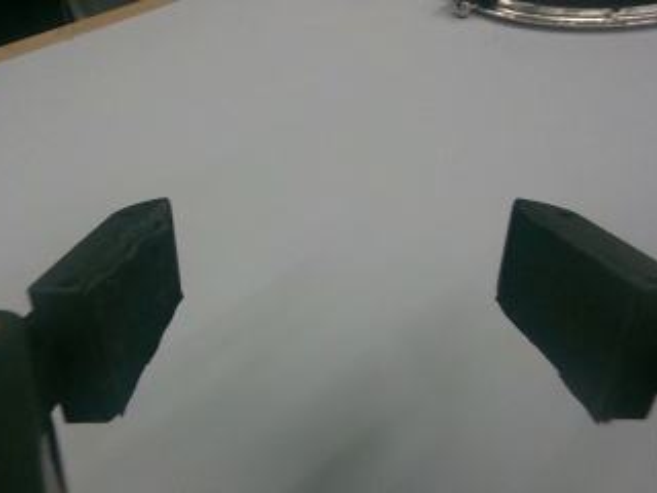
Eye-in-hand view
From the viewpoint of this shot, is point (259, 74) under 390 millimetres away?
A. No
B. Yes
B
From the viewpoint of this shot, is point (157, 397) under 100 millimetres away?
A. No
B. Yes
A
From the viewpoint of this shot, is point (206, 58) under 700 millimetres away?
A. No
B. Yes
B
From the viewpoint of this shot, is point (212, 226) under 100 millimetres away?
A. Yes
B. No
B
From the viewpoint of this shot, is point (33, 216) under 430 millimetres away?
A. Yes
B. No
A
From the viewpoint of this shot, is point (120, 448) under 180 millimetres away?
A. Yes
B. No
A
